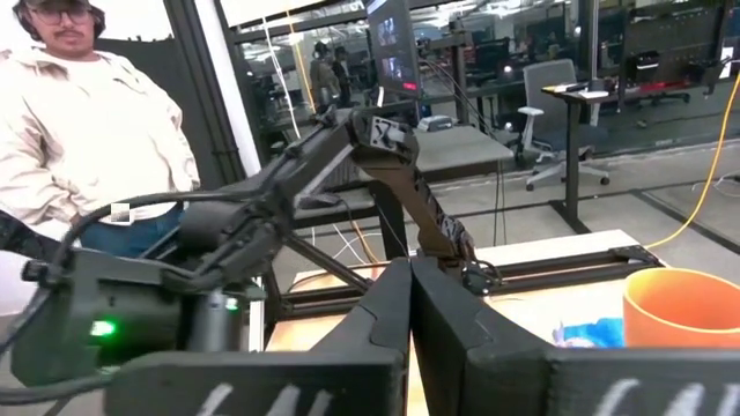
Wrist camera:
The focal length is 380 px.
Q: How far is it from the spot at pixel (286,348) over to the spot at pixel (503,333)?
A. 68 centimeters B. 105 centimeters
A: A
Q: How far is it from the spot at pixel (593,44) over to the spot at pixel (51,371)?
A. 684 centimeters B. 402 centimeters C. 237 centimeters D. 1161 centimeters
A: B
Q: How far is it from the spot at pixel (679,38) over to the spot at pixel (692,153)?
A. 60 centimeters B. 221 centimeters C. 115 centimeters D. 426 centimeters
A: B
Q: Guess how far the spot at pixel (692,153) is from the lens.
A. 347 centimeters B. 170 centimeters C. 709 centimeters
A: A
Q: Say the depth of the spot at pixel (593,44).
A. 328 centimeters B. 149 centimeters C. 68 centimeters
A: A
